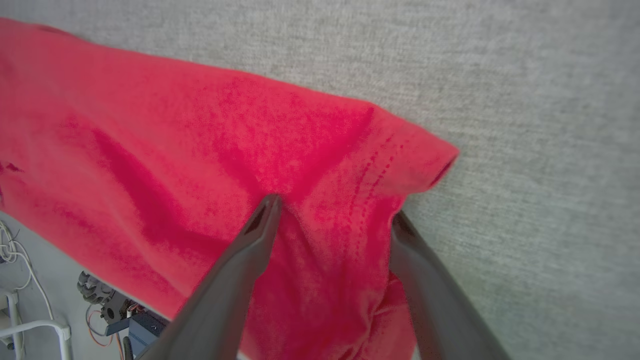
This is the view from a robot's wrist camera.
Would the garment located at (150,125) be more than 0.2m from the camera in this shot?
No
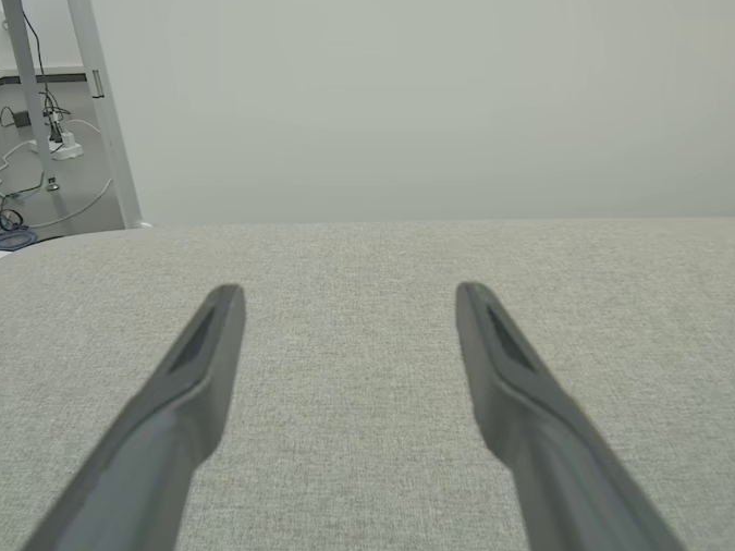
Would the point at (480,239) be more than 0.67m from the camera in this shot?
No
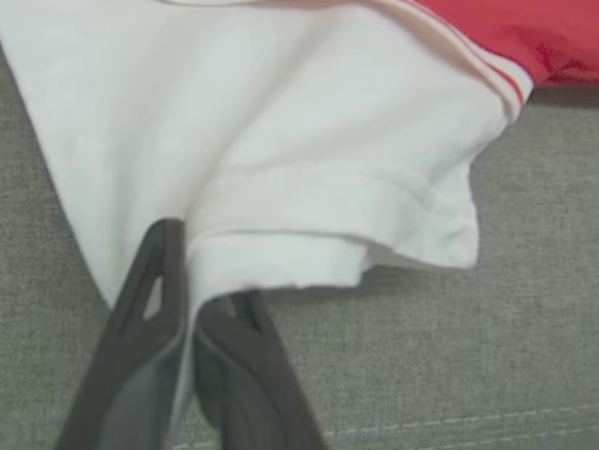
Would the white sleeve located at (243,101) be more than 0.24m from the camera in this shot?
No
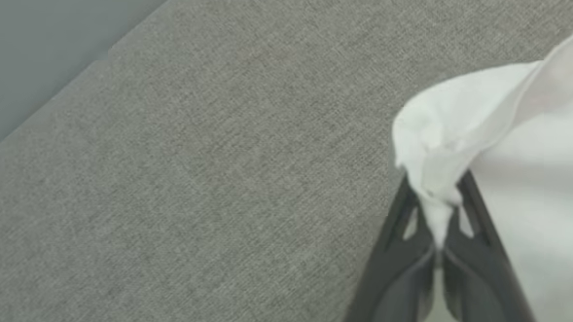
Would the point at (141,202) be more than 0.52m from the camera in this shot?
No
